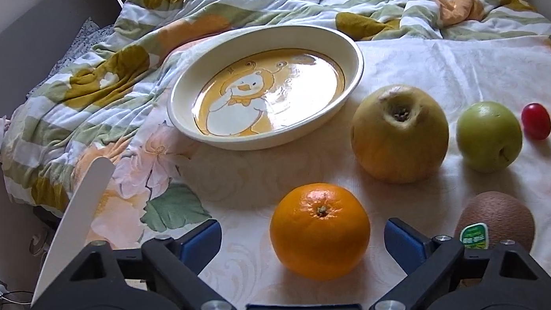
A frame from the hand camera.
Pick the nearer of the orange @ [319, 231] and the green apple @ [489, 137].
The orange.
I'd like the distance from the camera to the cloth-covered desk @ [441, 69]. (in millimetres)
Around 282 millimetres.
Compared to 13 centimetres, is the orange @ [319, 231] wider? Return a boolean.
False
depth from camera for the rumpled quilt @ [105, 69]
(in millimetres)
Around 767 millimetres.
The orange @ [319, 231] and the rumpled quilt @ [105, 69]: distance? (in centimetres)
Around 94.8 centimetres.
